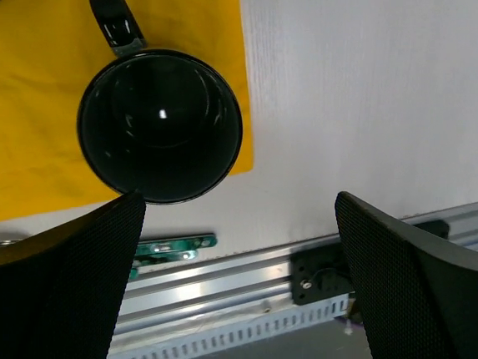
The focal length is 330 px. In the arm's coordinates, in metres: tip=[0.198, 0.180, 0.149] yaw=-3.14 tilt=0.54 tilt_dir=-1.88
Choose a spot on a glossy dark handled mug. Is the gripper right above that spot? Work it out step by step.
Glossy dark handled mug: pixel (160, 123)
Where the gripper would land: (221, 153)
Offset right in the image ~ -0.040 m
Offset up in the image ~ 0.006 m
Image right, in the arm's axes = (cos(yaw), sin(yaw)) = (cos(-3.14), sin(-3.14)) = (-1.000, -0.002)
Image up, in the arm's axes = (-sin(yaw), cos(yaw)) = (0.002, -1.000)
Move = offset right * image right + offset up * image up = -0.040 * (-1.000, -0.002) + 0.006 * (0.002, -1.000) = (0.040, -0.006) m
Target = tip + move = (0.198, 0.180) + (0.040, -0.006) = (0.238, 0.174) m
Length of the move = sqrt(0.040**2 + (-0.006)**2) = 0.040 m
Lined up (within 0.02 m)? 0.040 >= 0.02, so no
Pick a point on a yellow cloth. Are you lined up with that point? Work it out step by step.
Yellow cloth: pixel (41, 47)
Where the gripper would land: (221, 153)
Offset right in the image ~ -0.116 m
Offset up in the image ~ 0.062 m
Image right, in the arm's axes = (cos(yaw), sin(yaw)) = (cos(-3.14), sin(-3.14)) = (-1.000, -0.002)
Image up, in the arm's axes = (-sin(yaw), cos(yaw)) = (0.002, -1.000)
Move = offset right * image right + offset up * image up = -0.116 * (-1.000, -0.002) + 0.062 * (0.002, -1.000) = (0.116, -0.062) m
Target = tip + move = (0.198, 0.180) + (0.116, -0.062) = (0.314, 0.118) m
Length of the move = sqrt(0.116**2 + (-0.062)**2) = 0.132 m
Lined up (within 0.02 m)? 0.132 >= 0.02, so no
